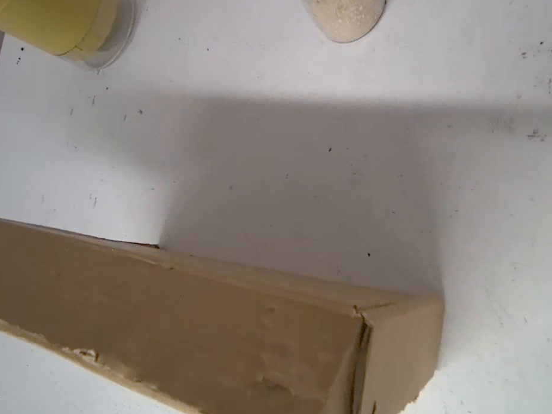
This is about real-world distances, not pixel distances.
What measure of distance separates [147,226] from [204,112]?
4.94 inches

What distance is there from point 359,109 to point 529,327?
0.646 ft

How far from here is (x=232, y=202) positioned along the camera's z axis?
0.385 m

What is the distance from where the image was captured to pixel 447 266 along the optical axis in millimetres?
274

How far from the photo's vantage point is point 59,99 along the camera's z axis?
1.831 feet

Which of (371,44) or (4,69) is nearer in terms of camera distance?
(371,44)

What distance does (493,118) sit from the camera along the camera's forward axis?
27.1cm

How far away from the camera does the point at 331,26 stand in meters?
0.324

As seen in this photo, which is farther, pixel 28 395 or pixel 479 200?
pixel 28 395

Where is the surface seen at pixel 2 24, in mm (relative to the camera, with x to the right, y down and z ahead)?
(-258, -164, 432)

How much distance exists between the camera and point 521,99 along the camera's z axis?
0.263 metres

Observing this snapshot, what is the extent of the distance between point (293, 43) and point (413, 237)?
202mm

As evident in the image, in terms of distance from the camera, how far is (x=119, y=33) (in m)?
0.487

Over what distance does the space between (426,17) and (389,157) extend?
0.109 metres

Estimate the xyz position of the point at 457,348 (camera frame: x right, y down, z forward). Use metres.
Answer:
(0.127, 0.092, 0.262)

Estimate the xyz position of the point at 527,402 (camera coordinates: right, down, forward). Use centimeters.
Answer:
(16.1, 11.8, 23.5)

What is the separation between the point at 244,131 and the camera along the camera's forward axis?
0.391 meters

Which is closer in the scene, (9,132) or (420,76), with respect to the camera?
(420,76)

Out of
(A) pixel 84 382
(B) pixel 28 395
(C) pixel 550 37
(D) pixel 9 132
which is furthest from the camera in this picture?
(D) pixel 9 132

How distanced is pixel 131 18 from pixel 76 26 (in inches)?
2.52

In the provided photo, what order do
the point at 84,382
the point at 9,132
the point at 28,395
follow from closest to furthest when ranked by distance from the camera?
the point at 84,382 < the point at 28,395 < the point at 9,132

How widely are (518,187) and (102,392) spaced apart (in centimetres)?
43.3

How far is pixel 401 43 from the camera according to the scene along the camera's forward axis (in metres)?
0.318
